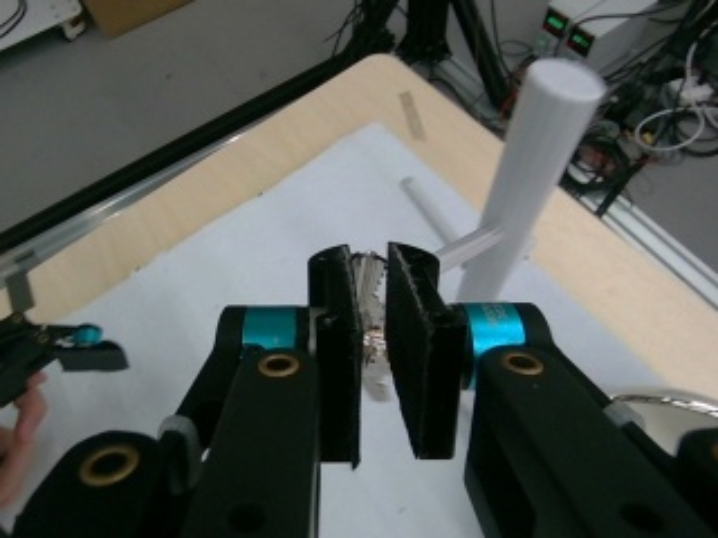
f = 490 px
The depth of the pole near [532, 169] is 170mm.
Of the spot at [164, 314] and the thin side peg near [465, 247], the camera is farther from the spot at [164, 314].
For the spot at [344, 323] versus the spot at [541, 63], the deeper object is the spot at [541, 63].
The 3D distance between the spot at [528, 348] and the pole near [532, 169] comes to 111mm.
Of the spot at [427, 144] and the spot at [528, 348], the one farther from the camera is the spot at [427, 144].
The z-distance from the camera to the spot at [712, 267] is 1119mm.
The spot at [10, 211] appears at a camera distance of 1258mm.
